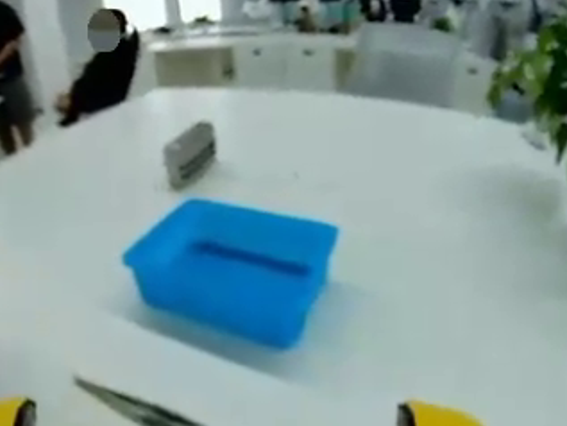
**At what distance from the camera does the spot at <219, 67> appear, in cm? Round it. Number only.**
324

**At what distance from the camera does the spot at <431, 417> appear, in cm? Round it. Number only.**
12

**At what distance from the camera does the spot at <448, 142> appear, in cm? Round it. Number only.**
73

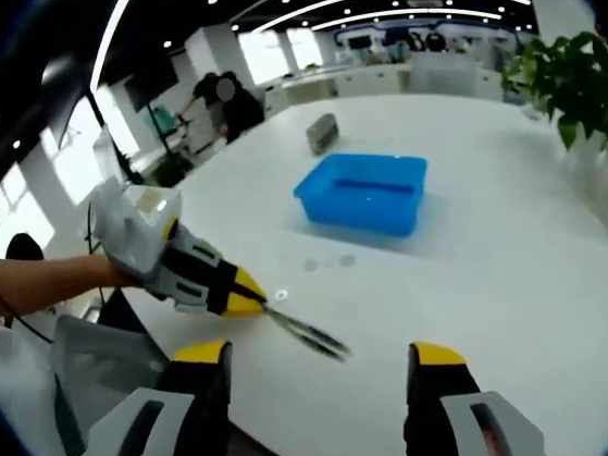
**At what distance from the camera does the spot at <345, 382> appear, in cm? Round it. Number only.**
17

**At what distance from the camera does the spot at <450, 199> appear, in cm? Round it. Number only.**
29

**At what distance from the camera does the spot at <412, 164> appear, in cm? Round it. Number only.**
31

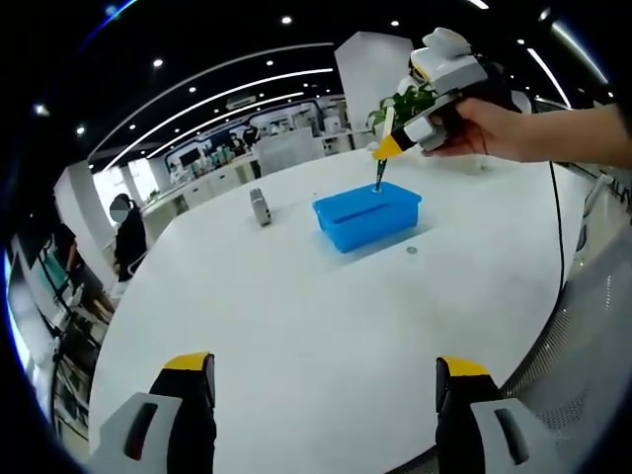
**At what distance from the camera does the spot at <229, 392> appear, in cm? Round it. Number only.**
17

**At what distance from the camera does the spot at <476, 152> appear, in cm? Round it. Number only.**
19

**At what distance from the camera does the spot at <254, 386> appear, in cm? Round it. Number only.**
18

